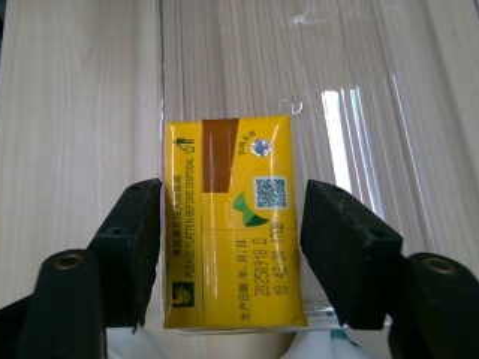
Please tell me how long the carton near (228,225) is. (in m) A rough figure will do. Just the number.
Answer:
0.05
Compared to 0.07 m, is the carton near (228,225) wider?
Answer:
No
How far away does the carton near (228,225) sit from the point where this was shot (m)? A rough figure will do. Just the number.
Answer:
0.08
